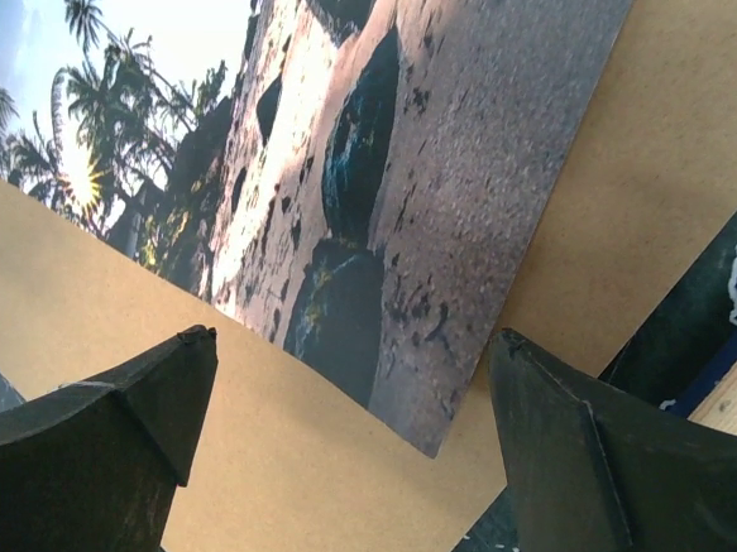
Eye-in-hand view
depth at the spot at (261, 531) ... 0.239 metres
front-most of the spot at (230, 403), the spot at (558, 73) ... the spot at (558, 73)
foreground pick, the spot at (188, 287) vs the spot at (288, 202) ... the spot at (288, 202)
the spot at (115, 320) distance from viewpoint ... 0.254 metres
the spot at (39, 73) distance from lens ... 0.234 metres
